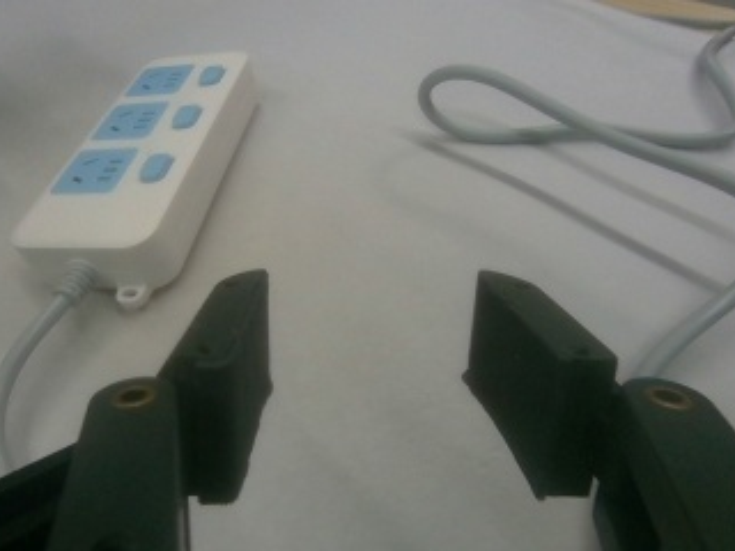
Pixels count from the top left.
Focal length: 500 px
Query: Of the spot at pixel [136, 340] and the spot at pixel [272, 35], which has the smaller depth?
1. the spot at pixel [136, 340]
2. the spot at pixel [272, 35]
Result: 1
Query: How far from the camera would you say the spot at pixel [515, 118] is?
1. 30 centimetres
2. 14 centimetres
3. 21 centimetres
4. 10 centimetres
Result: 1
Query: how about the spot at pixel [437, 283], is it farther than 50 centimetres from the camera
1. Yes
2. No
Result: 2
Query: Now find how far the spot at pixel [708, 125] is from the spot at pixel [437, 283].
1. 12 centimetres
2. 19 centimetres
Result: 2
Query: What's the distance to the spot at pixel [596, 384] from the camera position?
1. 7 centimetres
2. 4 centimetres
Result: 1
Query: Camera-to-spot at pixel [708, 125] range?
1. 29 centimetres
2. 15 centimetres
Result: 1
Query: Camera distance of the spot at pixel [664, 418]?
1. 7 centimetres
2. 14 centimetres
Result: 1
